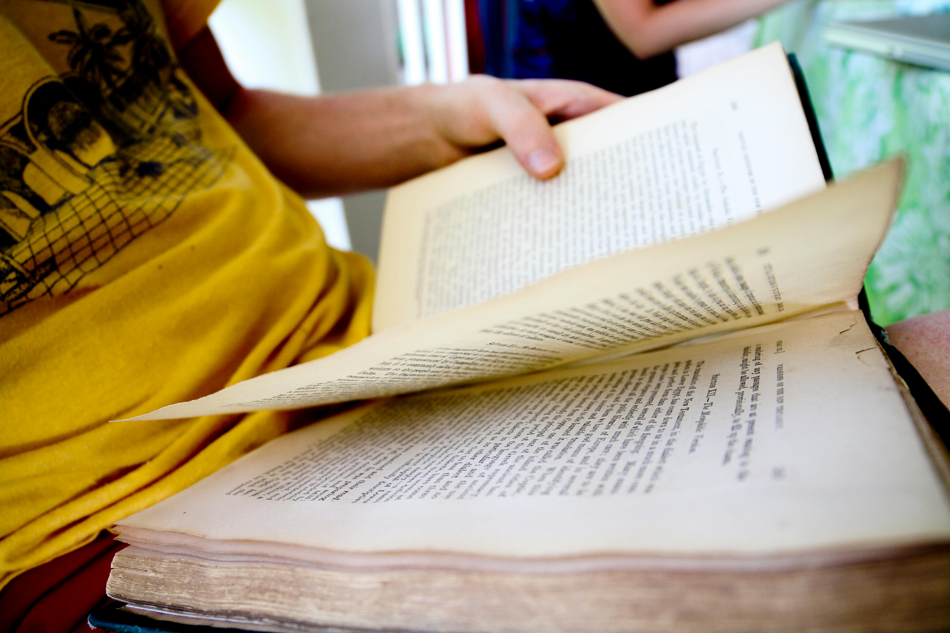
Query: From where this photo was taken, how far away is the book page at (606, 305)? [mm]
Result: 182 mm
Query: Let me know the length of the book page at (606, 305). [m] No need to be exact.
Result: 0.24 m
